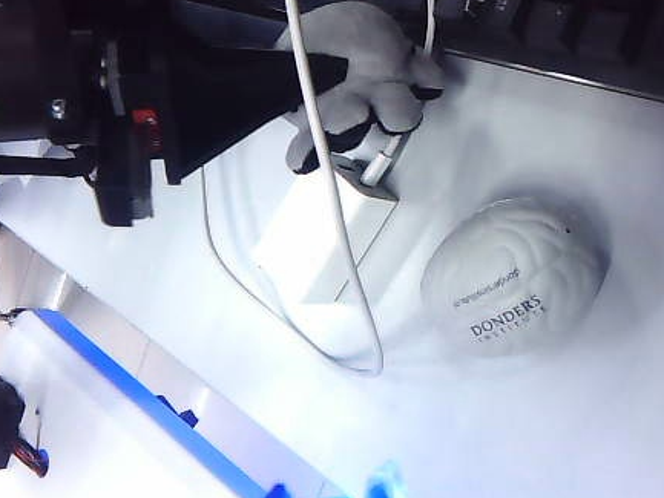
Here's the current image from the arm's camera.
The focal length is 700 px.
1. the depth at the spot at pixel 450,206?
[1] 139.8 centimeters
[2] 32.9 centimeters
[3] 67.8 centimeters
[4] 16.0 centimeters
[2] 32.9 centimeters
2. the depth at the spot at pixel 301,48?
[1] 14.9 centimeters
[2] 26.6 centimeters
[2] 26.6 centimeters
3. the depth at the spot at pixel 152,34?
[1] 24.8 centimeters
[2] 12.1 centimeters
[1] 24.8 centimeters
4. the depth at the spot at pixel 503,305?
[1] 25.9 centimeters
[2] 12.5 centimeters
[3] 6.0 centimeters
[1] 25.9 centimeters
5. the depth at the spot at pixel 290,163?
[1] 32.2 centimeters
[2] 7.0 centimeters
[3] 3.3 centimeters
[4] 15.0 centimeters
[1] 32.2 centimeters
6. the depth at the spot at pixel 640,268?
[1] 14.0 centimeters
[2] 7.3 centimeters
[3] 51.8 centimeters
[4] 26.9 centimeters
[4] 26.9 centimeters
